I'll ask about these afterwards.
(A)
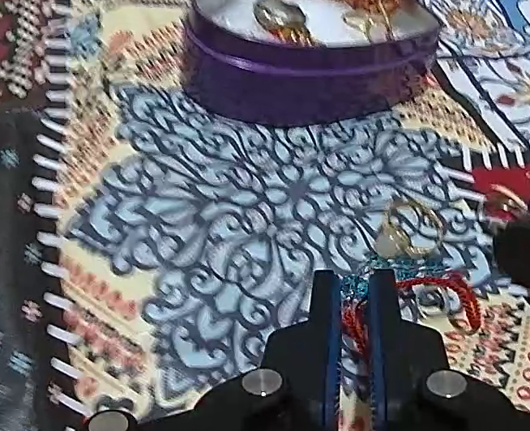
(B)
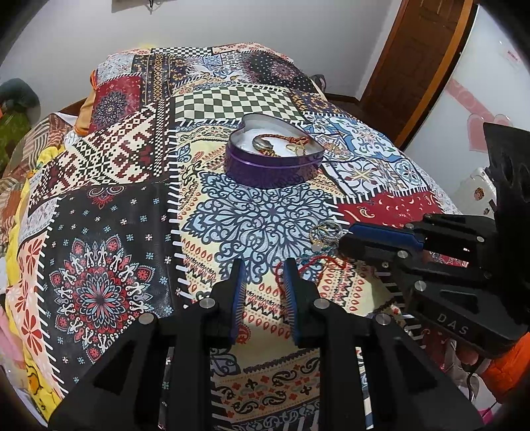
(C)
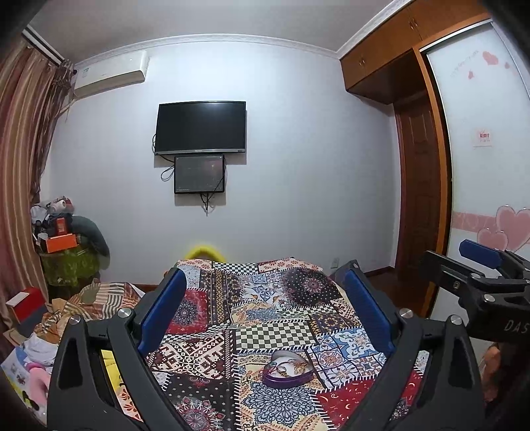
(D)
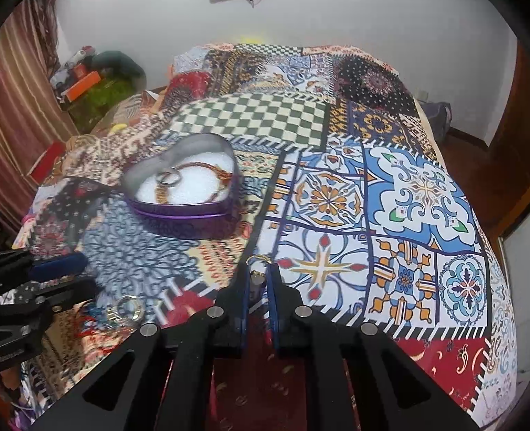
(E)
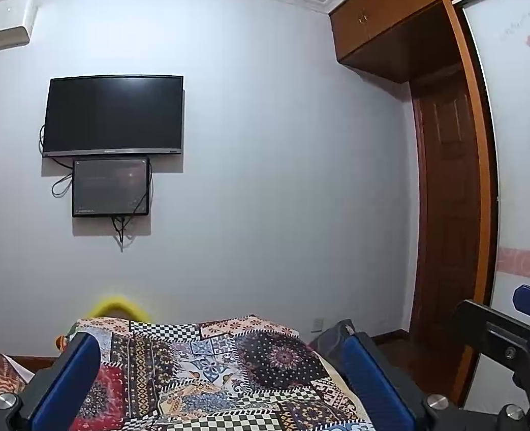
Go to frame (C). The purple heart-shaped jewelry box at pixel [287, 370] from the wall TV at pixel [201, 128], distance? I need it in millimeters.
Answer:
1580mm
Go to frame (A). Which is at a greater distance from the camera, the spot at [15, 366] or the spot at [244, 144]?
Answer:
The spot at [244, 144]
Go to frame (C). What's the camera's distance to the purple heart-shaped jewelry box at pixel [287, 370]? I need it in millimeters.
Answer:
323mm
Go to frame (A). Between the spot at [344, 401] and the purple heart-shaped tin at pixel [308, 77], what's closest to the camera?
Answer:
The spot at [344, 401]
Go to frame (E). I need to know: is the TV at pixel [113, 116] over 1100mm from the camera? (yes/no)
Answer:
Yes
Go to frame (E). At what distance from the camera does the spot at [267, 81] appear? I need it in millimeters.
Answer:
1800mm
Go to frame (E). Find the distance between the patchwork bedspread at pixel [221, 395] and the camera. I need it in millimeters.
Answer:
628mm
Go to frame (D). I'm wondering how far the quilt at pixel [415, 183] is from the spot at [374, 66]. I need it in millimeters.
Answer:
553mm
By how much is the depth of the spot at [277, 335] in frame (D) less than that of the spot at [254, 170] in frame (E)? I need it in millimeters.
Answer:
1690mm
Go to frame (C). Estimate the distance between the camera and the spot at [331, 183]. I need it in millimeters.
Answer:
1809mm
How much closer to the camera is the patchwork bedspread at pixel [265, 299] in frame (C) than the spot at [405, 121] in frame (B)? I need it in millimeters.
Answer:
561mm
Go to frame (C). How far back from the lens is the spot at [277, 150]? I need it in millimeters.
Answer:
1665mm
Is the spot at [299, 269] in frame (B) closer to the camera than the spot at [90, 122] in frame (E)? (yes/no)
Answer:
Yes
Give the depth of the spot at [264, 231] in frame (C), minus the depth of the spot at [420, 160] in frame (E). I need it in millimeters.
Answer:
-440mm
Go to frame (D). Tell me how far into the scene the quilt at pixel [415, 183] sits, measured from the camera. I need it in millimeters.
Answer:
172mm
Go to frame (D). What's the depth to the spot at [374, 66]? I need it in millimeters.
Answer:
471mm
